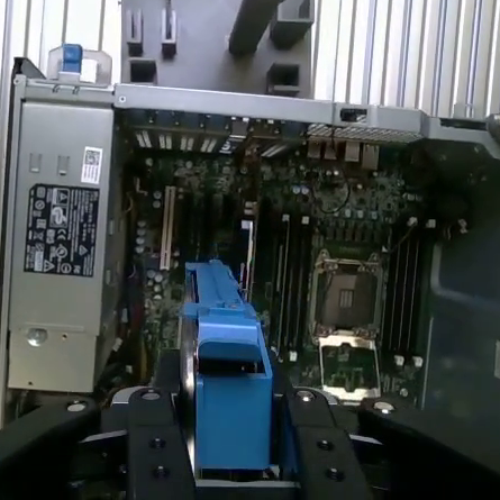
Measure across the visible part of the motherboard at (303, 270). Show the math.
True size ≈ 31.0 cm
Edges: (132, 255), (420, 281)
Size in pixels = sqrt((420 - 132)^2 + (281 - 255)^2) = 289 px
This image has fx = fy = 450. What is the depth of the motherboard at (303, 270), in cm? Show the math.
Depth = focal length * true size / size in pixels = 450 * 31.0 / 289 = 48.3 cm
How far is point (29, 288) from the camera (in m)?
0.319
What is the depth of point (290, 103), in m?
0.317
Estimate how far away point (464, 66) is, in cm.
49.3
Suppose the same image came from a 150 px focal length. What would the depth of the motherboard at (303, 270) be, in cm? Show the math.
Depth = focal length * true size / size in pixels = 150 * 31.0 / 289 = 16.1 cm
